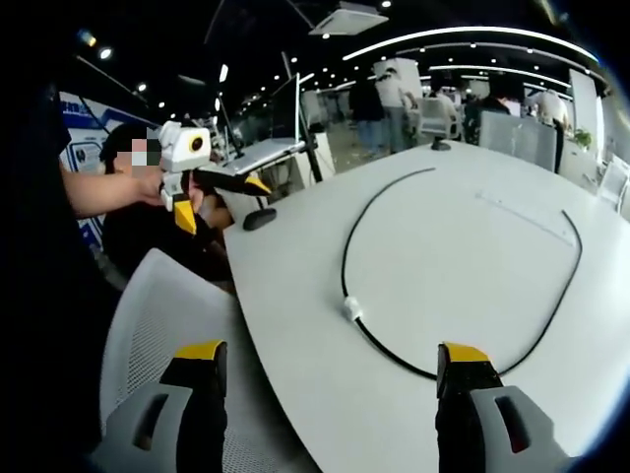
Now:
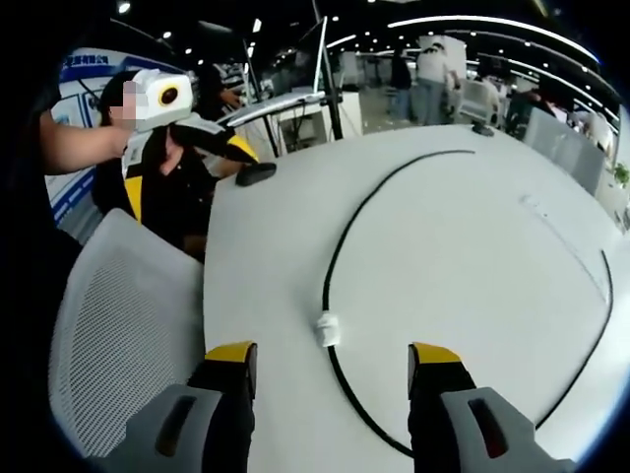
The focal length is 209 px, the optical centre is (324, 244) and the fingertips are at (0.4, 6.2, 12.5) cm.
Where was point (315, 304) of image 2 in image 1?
[337, 295]
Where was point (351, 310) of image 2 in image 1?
[366, 296]
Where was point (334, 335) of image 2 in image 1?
[357, 310]
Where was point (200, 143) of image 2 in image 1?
[220, 184]
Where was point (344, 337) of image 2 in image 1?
[365, 311]
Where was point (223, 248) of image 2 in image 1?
[251, 277]
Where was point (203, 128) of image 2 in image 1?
[222, 172]
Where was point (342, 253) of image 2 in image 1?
[347, 260]
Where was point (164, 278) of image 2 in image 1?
[206, 306]
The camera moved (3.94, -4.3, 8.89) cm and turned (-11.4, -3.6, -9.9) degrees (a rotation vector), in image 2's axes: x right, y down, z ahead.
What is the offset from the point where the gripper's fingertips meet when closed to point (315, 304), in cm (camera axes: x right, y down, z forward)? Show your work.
Match in image 1: (337, 295)
Lens distortion: small
Without the rotation = (337, 295) rotated by (11.4, 3.6, 9.9) degrees = (344, 255)
Shift in y = 255 - 304 = -49 px
Pixels from centre = 255 - 244 = 11 px
Depth = (focal length * move down - pixels from centre * move ahead) / shift = (209 * (-4.3) - 11 * 8.89) / (-49) = (-898.7 - 97.79) / (-49) = -996.49 / (-49) = 20.3 cm
Right of the camera ~ -0.9 cm
Down from the camera ~ 6.0 cm
Offset = (right, down, depth) - fingertips = (-0.9, 6.0, 20.3) - (0.4, 6.2, 12.5) = (-1.3, -0.2, 7.8) cm
Between the fingers? no
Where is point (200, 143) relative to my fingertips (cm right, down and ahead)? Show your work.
Match in image 1: (220, 184)
Lens distortion: too large to triangulate
Depth by eye ~ 20.6 cm
Right of the camera ~ -15.7 cm
Down from the camera ~ -12.8 cm
Offset = (right, down, depth) - fingertips = (-15.7, -12.8, 20.6) - (0.4, 6.2, 12.5) = (-16.1, -19.0, 8.1) cm
Between the fingers? no
